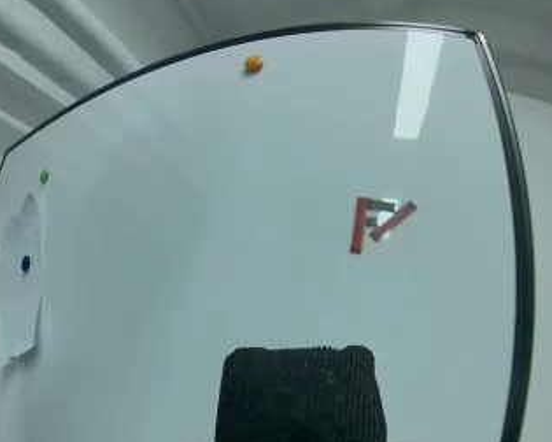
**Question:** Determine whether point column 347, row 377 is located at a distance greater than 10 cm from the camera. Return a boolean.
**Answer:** False

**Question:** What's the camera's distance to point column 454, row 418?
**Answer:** 15.0 cm.

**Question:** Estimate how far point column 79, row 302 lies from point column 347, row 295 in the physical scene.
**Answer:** 36.8 cm.

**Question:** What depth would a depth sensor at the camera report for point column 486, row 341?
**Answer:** 17.1 cm.

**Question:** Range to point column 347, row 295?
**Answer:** 22.3 cm.

